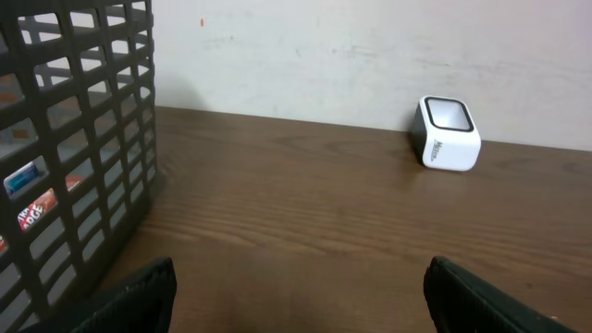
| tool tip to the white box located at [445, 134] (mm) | 446 |
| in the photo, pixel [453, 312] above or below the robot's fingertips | below |
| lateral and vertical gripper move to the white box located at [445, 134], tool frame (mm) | 229 to the right; 88 down |
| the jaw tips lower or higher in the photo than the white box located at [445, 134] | lower |
